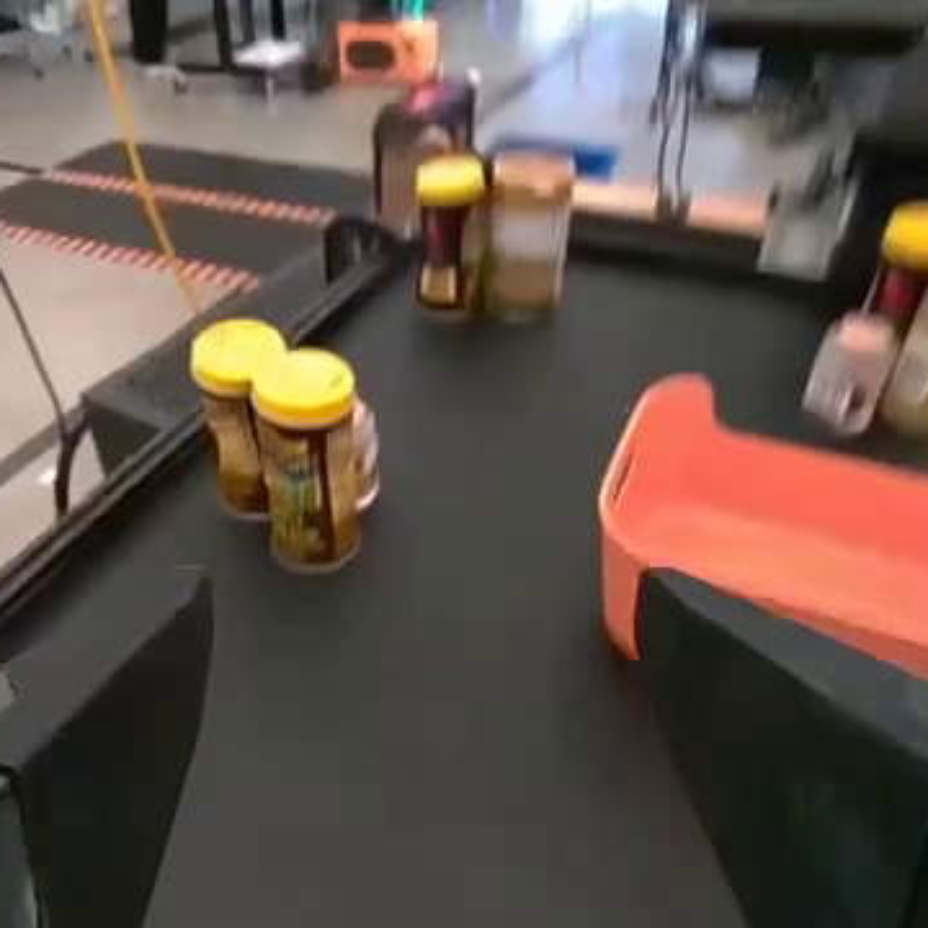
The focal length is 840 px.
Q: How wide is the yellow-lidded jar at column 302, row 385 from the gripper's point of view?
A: 4.5cm
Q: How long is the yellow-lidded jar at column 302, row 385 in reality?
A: 12.0cm
